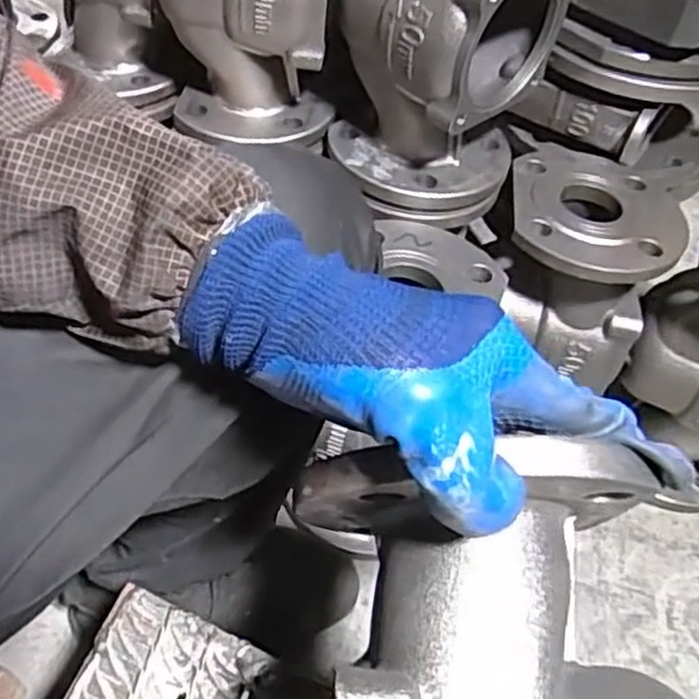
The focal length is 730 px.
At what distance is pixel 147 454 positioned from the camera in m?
0.315

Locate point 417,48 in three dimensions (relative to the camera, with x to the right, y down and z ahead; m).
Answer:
(0.049, -0.217, 0.501)

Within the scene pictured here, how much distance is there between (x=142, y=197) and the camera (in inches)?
9.86

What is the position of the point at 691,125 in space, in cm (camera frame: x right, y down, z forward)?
(35.7, -24.0, 77.4)

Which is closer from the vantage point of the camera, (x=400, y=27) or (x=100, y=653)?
(x=100, y=653)

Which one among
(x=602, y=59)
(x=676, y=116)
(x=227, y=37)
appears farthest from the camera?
(x=676, y=116)

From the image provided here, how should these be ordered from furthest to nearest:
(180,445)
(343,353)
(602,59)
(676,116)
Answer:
(676,116), (602,59), (180,445), (343,353)

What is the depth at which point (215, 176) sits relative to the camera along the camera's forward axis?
248mm

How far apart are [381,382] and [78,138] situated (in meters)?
0.137

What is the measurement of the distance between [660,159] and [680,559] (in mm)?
378

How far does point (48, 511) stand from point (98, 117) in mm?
169

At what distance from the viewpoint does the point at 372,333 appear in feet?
0.804

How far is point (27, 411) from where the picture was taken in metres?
0.303

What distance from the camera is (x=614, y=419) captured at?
0.968ft

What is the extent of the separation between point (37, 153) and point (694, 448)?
0.671 m

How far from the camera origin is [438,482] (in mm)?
245

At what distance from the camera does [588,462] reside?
0.278 meters

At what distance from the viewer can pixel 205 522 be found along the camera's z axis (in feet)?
1.573

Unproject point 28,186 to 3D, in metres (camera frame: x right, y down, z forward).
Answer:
(-0.114, -0.058, 0.242)

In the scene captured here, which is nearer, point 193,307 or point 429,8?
point 193,307

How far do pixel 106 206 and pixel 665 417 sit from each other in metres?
0.628

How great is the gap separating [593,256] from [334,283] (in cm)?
39.0

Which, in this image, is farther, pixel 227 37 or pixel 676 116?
pixel 676 116
